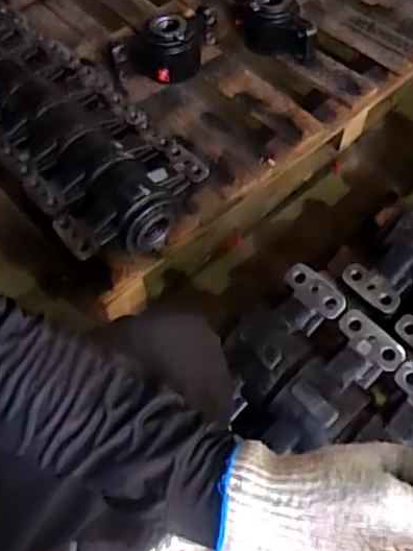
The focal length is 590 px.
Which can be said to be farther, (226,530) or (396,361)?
(396,361)

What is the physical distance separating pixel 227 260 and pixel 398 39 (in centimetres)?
59.7

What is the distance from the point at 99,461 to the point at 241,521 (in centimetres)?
9.3

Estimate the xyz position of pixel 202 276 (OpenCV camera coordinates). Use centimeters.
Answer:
(-0.5, -0.3, 102.6)

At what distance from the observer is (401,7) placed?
1.28 m

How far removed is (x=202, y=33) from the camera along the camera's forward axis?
3.791ft

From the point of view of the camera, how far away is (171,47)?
3.541ft

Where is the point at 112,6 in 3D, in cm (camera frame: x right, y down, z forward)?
(-21.8, -61.8, 130.9)

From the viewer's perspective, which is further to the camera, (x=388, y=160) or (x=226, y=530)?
(x=388, y=160)

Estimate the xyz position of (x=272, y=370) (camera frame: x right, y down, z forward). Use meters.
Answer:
(0.076, 0.105, 0.689)

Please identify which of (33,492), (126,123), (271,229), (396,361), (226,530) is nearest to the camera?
(226,530)

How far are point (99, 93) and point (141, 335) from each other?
655 millimetres

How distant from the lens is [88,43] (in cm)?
120.2

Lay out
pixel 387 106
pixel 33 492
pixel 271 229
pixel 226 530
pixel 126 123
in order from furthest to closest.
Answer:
pixel 387 106, pixel 271 229, pixel 126 123, pixel 33 492, pixel 226 530

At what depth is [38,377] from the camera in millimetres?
389

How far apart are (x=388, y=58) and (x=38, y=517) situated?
1.04 meters

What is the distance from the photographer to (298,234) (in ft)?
3.52

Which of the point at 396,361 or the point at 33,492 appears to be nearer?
the point at 33,492

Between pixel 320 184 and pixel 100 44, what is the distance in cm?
53.9

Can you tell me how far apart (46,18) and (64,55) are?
0.32 m

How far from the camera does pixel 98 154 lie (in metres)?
0.92

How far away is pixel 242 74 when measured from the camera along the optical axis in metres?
1.13

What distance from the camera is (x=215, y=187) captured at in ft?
3.22
